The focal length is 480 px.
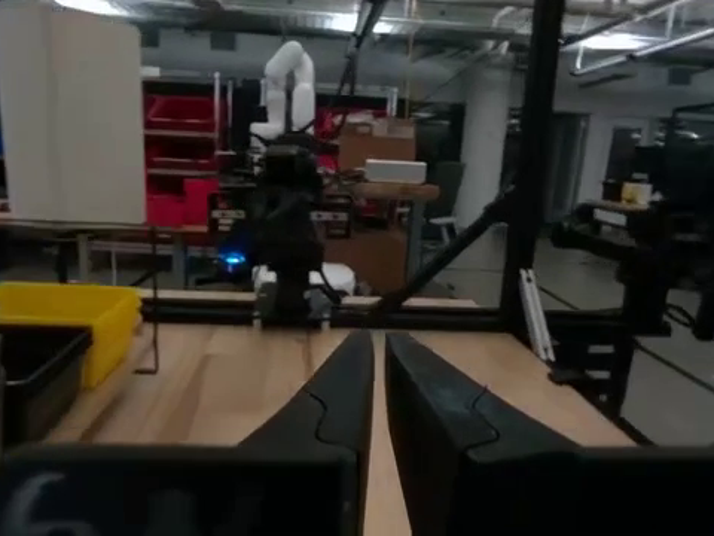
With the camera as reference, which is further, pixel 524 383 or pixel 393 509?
pixel 524 383

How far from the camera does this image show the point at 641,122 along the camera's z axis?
4.70 metres

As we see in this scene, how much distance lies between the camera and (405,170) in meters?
2.26

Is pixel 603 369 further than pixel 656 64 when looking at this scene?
No

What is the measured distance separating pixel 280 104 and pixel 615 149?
380.6 cm

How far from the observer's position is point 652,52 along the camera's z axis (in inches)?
176.07

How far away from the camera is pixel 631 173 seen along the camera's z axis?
4.73 meters

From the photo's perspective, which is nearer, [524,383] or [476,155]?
[524,383]

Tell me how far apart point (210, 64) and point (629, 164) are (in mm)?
4065

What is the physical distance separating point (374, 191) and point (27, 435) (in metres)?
1.93

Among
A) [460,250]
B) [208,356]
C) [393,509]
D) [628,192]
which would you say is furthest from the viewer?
[628,192]

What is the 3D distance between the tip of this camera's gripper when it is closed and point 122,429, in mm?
434

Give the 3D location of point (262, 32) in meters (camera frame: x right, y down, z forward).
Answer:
(-0.855, -2.125, 4.317)

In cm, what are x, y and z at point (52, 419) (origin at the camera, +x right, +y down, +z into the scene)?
(-23.9, 11.9, 36.6)

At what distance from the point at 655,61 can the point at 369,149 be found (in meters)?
3.79

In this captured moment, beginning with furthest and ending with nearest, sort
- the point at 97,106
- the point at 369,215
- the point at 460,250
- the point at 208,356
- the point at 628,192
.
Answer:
the point at 628,192 > the point at 369,215 > the point at 460,250 > the point at 208,356 > the point at 97,106

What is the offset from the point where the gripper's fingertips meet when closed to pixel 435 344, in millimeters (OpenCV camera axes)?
(111, 96, 623)

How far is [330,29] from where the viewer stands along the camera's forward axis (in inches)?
172.80

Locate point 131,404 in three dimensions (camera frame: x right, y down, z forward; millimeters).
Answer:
(-239, 144, 499)

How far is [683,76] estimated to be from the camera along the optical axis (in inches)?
182.99

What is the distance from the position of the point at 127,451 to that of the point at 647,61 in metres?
5.72

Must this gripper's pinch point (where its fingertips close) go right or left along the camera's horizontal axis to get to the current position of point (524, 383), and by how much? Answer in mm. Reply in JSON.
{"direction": "right", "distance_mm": 207}

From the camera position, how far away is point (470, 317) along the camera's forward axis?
821 mm

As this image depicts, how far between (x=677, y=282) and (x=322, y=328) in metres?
0.59

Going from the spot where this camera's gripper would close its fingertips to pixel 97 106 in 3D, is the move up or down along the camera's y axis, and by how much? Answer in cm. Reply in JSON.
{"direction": "up", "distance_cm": 20.9}

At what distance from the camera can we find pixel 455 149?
461.0 centimetres

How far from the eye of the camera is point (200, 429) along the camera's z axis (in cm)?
47.0
